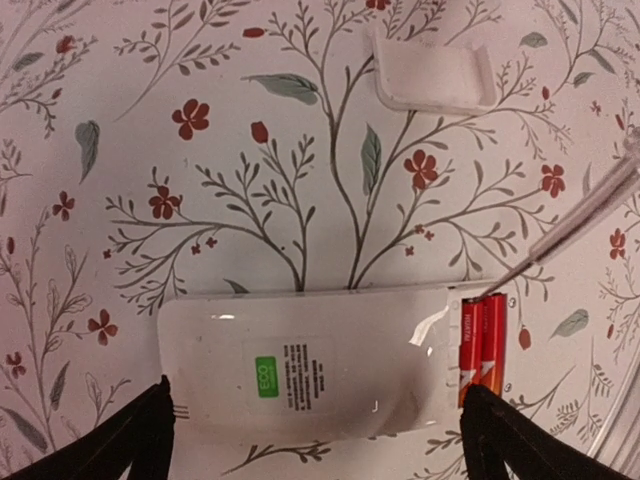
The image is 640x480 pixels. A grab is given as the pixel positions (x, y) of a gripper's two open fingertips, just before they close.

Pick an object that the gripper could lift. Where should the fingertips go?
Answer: [[339, 261], [345, 446]]

